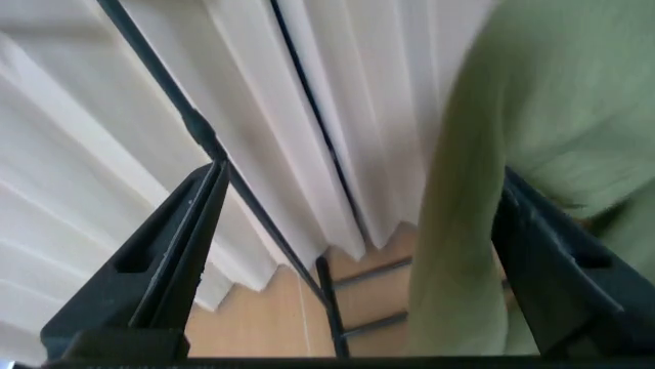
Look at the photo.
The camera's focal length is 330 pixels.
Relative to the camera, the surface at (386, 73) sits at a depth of 71.9 cm.
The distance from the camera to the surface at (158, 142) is 72.6 cm.
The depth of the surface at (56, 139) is 67.2 cm.
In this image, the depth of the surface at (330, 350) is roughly 105.4 cm.
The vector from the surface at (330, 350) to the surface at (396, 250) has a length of 39.6 cm.
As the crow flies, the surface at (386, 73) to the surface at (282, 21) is 24.5 cm.
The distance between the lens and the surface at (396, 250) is 117.8 cm.
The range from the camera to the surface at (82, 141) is 69.4 cm.
